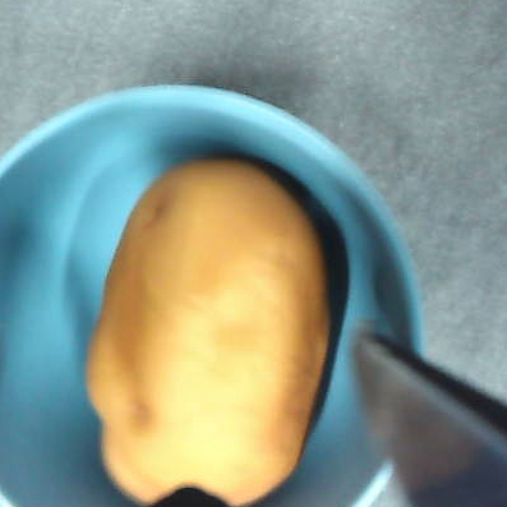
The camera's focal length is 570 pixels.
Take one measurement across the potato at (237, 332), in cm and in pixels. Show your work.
Real size ≈ 6.1 cm
Opposite edges: (94, 329), (329, 335)
Size in the image = sqrt((329 - 94)^2 + (335 - 329)^2) = 235 px
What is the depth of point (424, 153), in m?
0.184
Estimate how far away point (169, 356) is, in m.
0.137
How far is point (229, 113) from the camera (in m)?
0.141
